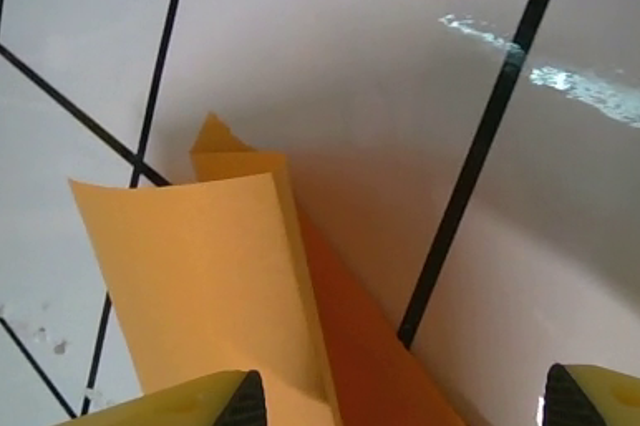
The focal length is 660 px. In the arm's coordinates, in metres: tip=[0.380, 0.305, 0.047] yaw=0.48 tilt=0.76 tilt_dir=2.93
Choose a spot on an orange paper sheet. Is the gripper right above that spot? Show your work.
Orange paper sheet: pixel (223, 279)
Spot straight below the gripper: (515, 344)
Offset right in the picture ≈ -0.036 m
Offset up in the picture ≈ 0.014 m
Picture right, in the arm's axes = (cos(yaw), sin(yaw)) = (cos(0.48), sin(0.48)) = (0.887, 0.462)
Picture up, in the arm's axes = (-sin(yaw), cos(yaw)) = (-0.462, 0.887)
Move = offset right × picture right + offset up × picture up = -0.036 × (0.887, 0.462) + 0.014 × (-0.462, 0.887) = (-0.038, -0.004) m
New position = tip + move = (0.380, 0.305) + (-0.038, -0.004) = (0.342, 0.301) m
Length of the move = √((-0.038)² + (-0.004)²) = 0.038 m
Lined up (within 0.02 m)? 0.038 ≥ 0.02, so no
